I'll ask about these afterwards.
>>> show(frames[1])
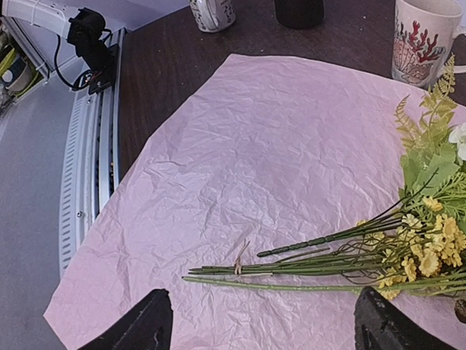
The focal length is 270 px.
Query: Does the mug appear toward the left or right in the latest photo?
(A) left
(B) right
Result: B
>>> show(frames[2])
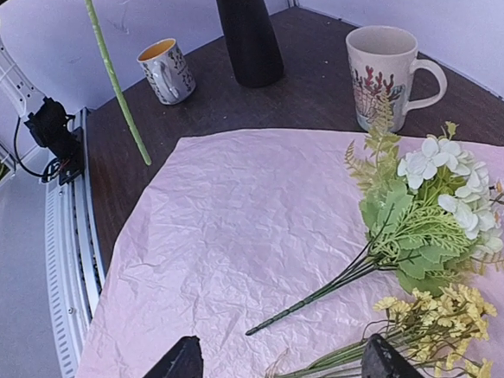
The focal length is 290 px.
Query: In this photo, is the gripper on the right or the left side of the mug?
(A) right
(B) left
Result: B
